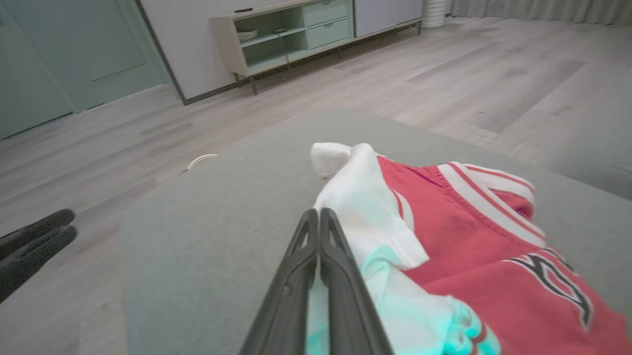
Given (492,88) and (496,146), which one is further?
(492,88)

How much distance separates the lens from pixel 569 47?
1.67 meters

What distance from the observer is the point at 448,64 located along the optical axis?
1.70 metres

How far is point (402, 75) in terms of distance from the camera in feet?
5.49

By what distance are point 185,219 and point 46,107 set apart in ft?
9.47

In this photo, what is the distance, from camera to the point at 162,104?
1987 millimetres

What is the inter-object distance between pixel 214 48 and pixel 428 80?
1.53 metres

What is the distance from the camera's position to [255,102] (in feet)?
5.59

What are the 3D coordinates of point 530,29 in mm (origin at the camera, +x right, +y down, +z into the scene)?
(2012, -1583, 2163)

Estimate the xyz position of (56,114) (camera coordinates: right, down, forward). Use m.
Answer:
(-2.344, -0.747, 2.064)

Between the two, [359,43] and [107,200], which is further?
[359,43]

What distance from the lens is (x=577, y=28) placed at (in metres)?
2.03

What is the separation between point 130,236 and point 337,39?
2174mm

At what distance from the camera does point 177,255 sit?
0.28 metres

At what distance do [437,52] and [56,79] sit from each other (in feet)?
10.60

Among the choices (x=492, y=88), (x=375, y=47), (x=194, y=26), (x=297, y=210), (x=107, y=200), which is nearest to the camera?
(x=297, y=210)

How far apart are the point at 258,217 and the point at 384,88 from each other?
4.966 ft

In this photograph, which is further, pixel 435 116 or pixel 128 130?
pixel 128 130

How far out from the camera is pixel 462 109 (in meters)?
1.19

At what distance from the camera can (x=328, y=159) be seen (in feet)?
0.82

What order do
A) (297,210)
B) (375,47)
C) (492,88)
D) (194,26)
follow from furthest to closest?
(375,47), (194,26), (492,88), (297,210)

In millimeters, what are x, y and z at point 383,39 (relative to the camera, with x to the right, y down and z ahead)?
(718, -1692, 2573)

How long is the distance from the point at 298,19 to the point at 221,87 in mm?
778
